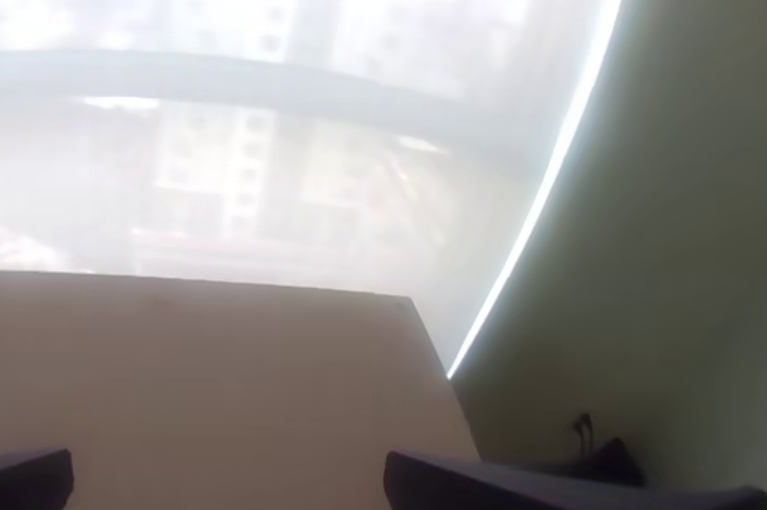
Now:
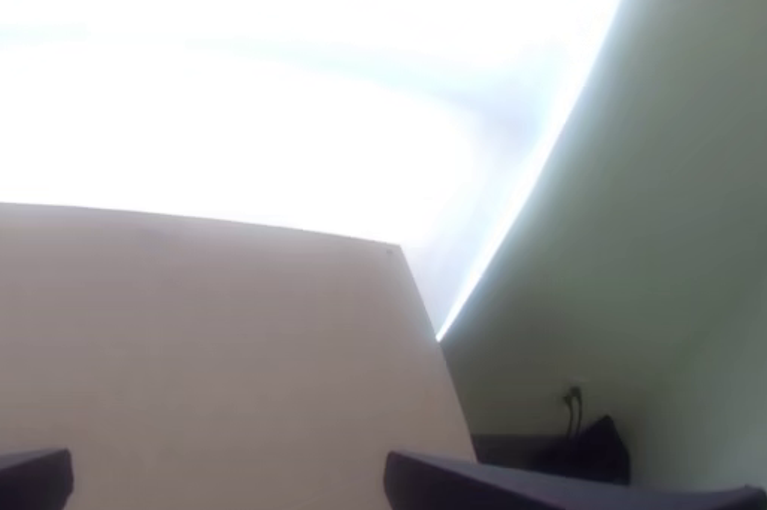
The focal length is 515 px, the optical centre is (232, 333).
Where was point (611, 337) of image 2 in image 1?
[617, 363]
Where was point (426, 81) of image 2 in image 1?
[426, 126]
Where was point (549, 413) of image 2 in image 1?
[561, 440]
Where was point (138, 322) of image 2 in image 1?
[153, 401]
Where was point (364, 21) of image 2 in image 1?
[363, 69]
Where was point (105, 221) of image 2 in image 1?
[111, 292]
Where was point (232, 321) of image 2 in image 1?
[248, 394]
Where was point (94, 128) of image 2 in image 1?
[92, 190]
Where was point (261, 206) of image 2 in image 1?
[265, 262]
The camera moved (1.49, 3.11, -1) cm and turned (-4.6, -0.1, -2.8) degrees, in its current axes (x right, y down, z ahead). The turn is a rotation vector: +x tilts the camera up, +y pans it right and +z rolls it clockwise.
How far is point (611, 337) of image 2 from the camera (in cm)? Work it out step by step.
In image 1: (617, 363)
Lens distortion: too large to triangulate
Depth by eye ~ 105.1 cm
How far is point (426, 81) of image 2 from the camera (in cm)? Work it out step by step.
In image 1: (426, 126)
Lens distortion: too large to triangulate
Depth by eye ~ 64.7 cm
